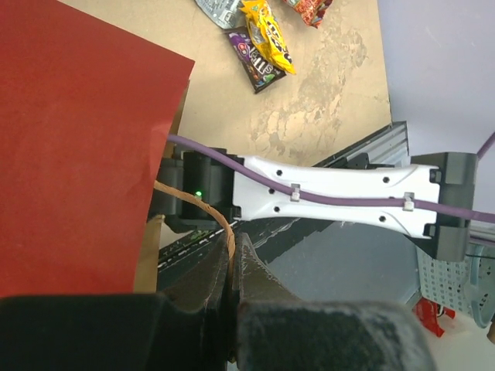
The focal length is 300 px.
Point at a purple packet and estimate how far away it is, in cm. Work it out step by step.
Position in the image: (264, 73)
Edges: (242, 26), (270, 84)
Apparent size = sqrt((270 - 242)**2 + (84 - 26)**2) = 64 px
True size ~ 9.8 cm
Distance = focal length * true size / apparent size = 300 * 9.8 / 64 = 45.9 cm
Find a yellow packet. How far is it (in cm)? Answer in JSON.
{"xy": [264, 28], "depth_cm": 44.9}
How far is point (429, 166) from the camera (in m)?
0.254
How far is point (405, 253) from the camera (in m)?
0.908
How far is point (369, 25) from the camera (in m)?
0.693
